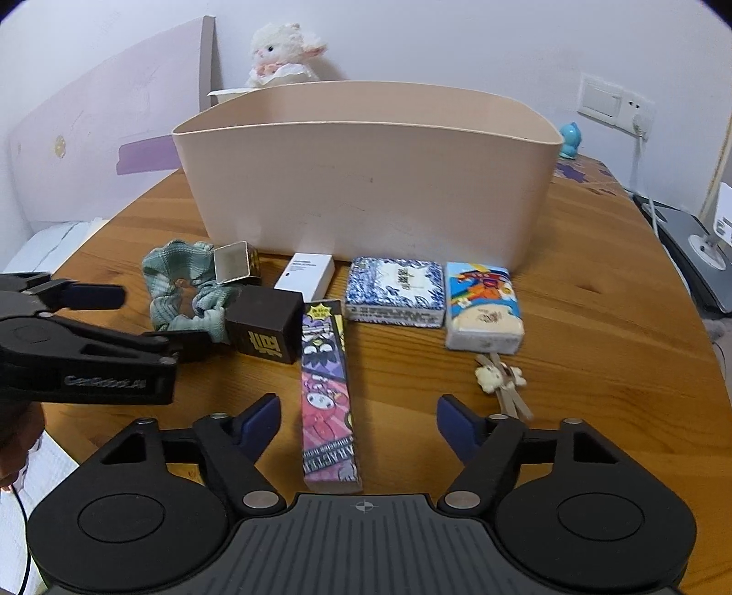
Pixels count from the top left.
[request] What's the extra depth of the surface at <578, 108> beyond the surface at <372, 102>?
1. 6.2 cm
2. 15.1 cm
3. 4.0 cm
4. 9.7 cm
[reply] 2
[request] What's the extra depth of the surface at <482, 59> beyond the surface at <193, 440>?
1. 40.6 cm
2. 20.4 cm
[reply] 1
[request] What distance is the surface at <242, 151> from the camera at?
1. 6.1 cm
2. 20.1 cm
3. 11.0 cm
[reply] 2
